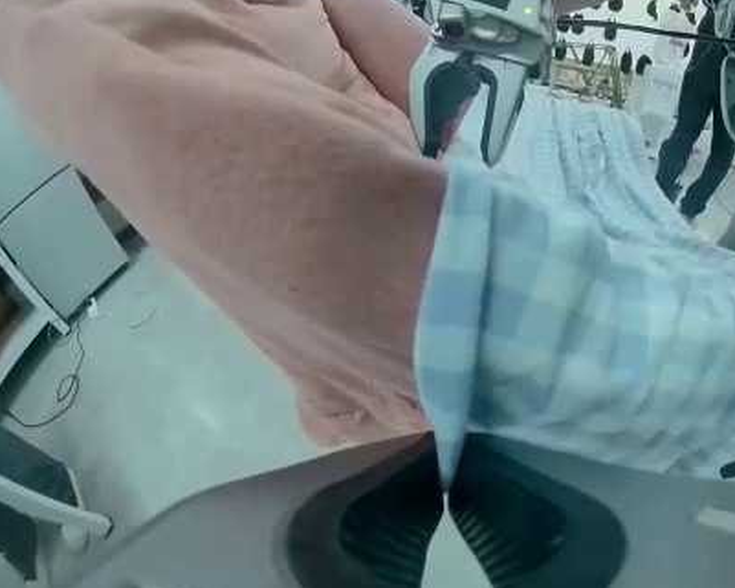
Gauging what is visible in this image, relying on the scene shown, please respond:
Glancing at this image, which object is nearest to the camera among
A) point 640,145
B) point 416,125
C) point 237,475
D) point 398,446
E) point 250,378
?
point 398,446

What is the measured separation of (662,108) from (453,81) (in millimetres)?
2693

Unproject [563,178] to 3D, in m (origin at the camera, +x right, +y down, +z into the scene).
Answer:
(0.299, -0.189, 0.343)

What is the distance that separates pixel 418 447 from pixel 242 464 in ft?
2.451

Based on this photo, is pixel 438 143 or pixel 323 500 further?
pixel 438 143

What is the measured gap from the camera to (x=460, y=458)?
0.283 feet

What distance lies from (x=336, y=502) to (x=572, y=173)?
19.40 inches

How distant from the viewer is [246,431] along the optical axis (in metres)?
0.696

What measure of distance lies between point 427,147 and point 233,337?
90.5 cm

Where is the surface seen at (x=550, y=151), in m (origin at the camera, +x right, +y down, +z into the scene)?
(0.287, -0.241, 0.354)

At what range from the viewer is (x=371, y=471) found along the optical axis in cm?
7.5

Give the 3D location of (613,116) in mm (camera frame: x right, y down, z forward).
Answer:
(434, -346, 328)

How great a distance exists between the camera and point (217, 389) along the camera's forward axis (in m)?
0.801

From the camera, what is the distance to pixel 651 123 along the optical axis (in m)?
1.217

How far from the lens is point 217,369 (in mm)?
852

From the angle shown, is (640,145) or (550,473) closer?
(550,473)

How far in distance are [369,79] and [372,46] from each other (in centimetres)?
5.9

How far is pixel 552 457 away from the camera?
6.6 centimetres

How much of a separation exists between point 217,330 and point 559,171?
1094 millimetres

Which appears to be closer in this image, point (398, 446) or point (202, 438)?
point (398, 446)

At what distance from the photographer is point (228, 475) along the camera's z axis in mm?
620

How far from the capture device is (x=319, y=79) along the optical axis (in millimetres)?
295

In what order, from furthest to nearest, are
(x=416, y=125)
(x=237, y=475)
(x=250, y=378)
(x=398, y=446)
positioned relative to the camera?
(x=250, y=378) > (x=237, y=475) > (x=416, y=125) > (x=398, y=446)
